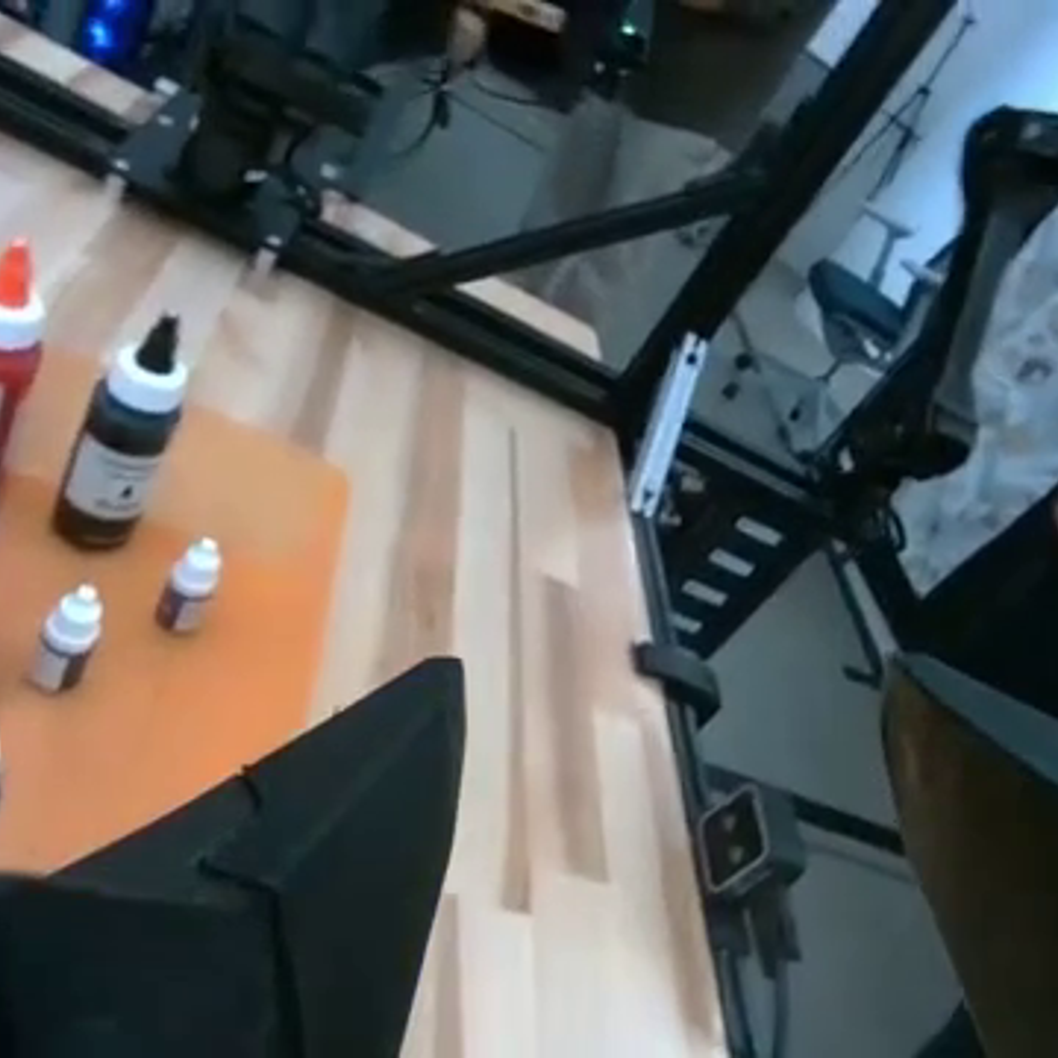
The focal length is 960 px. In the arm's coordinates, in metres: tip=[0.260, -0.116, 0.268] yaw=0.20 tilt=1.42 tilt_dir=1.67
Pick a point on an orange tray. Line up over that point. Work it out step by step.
Orange tray: pixel (186, 703)
Spot straight below the gripper: below the image
Error right in the image ≈ -0.048 m
Error up in the image ≈ 0.225 m
Image right, in the arm's axes = (cos(yaw), sin(yaw)) = (cos(0.20), sin(0.20)) = (0.980, 0.199)
Image up, in the arm's axes = (-sin(yaw), cos(yaw)) = (-0.199, 0.980)
Move = error right × image right + error up × image up = -0.048 × (0.980, 0.199) + 0.225 × (-0.199, 0.980) = (-0.092, 0.211) m
New position = tip + move = (0.260, -0.116) + (-0.092, 0.211) = (0.168, 0.095) m
Distance to move = √((-0.092)² + 0.211²) = 0.230 m
Lined up before moving (within 0.02 m)? 0.230 ≥ 0.02, so no
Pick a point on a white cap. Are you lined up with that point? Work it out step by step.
White cap: pixel (198, 568)
Spot straight below the gripper: below the image
Error right in the image ≈ -0.072 m
Error up in the image ≈ 0.256 m
Image right, in the arm's axes = (cos(yaw), sin(yaw)) = (cos(0.20), sin(0.20)) = (0.980, 0.199)
Image up, in the arm's axes = (-sin(yaw), cos(yaw)) = (-0.199, 0.980)
Move = error right × image right + error up × image up = -0.072 × (0.980, 0.199) + 0.256 × (-0.199, 0.980) = (-0.122, 0.237) m
New position = tip + move = (0.260, -0.116) + (-0.122, 0.237) = (0.138, 0.121) m
Distance to move = √((-0.122)² + 0.237²) = 0.267 m
Lined up (within 0.02 m)? 0.267 ≥ 0.02, so no
